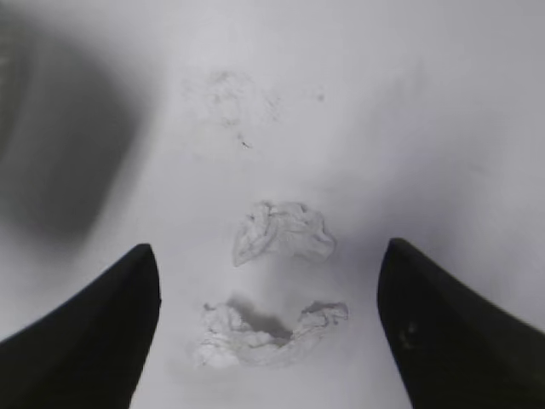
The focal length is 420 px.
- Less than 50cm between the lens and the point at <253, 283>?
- yes
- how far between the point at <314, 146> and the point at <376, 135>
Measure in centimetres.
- 3.9cm
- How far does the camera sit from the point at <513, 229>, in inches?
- 10.3in
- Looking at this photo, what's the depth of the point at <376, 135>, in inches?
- 10.3in
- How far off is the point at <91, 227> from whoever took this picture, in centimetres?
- 28.1cm
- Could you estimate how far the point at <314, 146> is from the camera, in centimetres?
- 26.6cm
